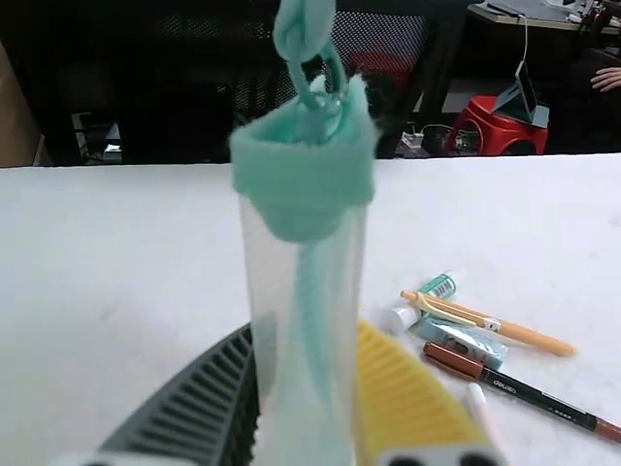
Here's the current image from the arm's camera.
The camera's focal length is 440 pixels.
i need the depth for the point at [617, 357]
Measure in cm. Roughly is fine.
33 centimetres
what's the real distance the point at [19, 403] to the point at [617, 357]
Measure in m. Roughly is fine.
0.41 metres
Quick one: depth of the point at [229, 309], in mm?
322 millimetres
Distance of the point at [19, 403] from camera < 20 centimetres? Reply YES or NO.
NO
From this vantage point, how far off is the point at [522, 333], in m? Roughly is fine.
0.33 metres
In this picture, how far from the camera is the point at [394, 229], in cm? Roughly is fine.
42 centimetres
